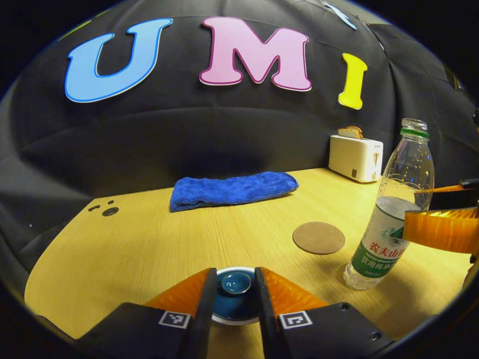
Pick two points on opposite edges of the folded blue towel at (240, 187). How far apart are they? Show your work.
True size ~ 33.9 cm
Edge pixels: (171, 195), (297, 181)
Apparent size = sqrt((297 - 171)**2 + (195 - 181)**2) = 127 px
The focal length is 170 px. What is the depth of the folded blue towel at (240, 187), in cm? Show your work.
Depth = focal length * true size / apparent size = 170 * 33.9 / 127 = 45.4 cm
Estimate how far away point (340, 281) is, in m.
0.166
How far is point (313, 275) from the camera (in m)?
0.190
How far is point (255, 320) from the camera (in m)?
0.094
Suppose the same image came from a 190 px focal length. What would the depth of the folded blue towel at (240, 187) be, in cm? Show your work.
Depth = focal length * true size / apparent size = 190 * 33.9 / 127 = 50.7 cm
